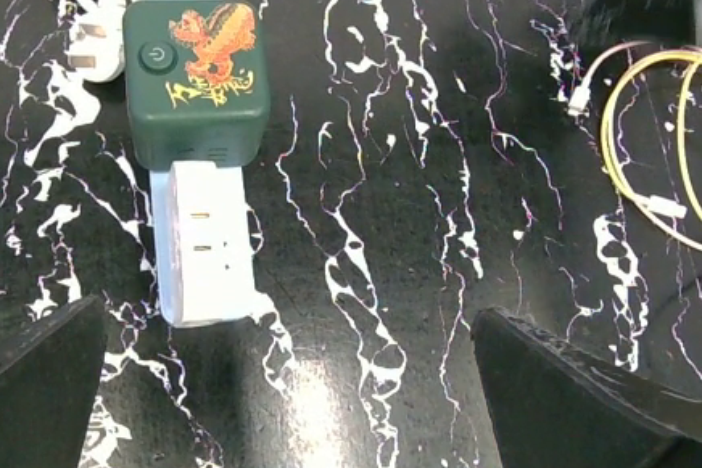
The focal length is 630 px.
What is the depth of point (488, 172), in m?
0.364
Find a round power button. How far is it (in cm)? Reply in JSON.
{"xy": [158, 55], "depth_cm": 24.6}
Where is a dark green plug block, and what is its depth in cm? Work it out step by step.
Location: (194, 53)
Edges: (128, 87), (266, 78)
Size in the image = sqrt((266 - 128)**2 + (87 - 78)**2) = 138 px
Actual size ~ 5.5 cm
Distance = focal length * actual size / size in the image = 630 * 5.5 / 138 = 25.1 cm
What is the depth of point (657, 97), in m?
0.401
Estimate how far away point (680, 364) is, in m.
0.360
